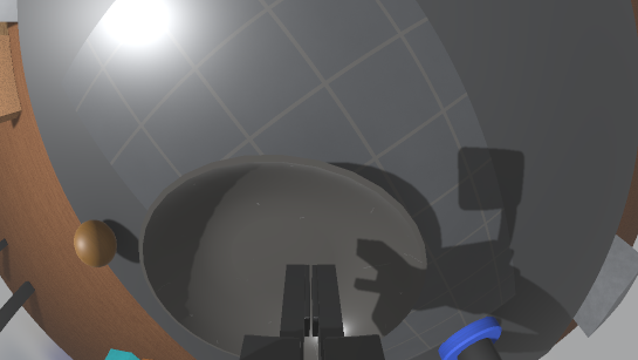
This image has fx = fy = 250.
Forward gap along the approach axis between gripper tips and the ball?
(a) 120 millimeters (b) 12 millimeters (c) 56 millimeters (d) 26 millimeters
(d) 26 millimeters
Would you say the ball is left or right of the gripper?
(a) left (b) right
(a) left
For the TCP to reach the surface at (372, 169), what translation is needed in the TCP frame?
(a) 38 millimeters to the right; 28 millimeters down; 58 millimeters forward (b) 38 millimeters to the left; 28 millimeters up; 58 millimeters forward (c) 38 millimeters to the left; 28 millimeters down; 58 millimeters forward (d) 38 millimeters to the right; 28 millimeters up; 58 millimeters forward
(d) 38 millimeters to the right; 28 millimeters up; 58 millimeters forward
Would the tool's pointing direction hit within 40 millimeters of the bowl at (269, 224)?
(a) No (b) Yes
(b) Yes
